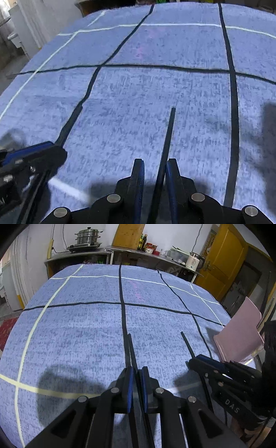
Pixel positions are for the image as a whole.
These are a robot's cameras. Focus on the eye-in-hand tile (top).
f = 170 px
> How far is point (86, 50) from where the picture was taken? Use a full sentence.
Point (86, 50) appears at a camera distance of 28.3cm.
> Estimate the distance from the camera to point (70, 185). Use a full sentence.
Point (70, 185) has a depth from the camera of 13.0cm.
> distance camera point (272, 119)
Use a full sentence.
By my estimate, point (272, 119) is 12.2cm from the camera.
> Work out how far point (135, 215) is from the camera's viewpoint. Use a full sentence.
From where the picture was taken, point (135, 215) is about 6.8cm away.
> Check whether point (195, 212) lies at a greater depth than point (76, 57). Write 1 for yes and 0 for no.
0
